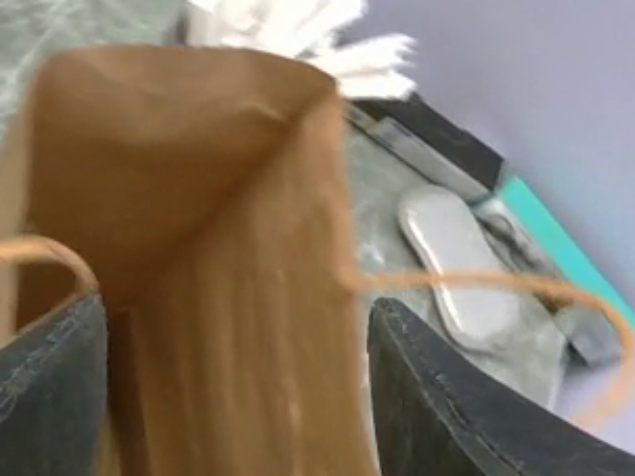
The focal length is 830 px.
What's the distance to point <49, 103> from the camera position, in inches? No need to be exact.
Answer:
~11 inches
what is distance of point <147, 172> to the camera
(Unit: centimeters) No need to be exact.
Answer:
~35 centimeters
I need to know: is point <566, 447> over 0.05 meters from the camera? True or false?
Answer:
true
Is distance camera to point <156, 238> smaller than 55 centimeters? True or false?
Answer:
true
